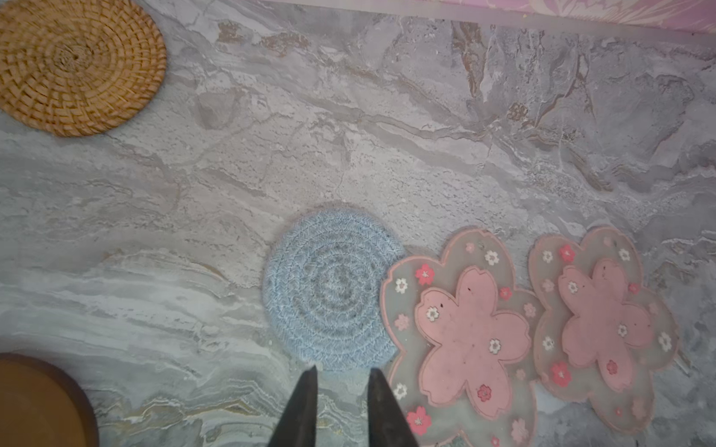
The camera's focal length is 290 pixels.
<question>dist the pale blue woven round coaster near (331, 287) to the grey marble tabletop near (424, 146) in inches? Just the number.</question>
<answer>5.2</answer>
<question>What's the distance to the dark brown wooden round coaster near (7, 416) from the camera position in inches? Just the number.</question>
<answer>5.5</answer>
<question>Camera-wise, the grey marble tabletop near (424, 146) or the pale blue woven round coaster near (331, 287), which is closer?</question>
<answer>pale blue woven round coaster</answer>
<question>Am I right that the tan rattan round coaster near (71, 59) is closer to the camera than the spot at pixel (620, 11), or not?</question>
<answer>Yep.</answer>
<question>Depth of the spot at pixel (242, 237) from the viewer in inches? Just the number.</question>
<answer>7.6</answer>
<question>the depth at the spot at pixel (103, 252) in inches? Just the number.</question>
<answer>6.7</answer>
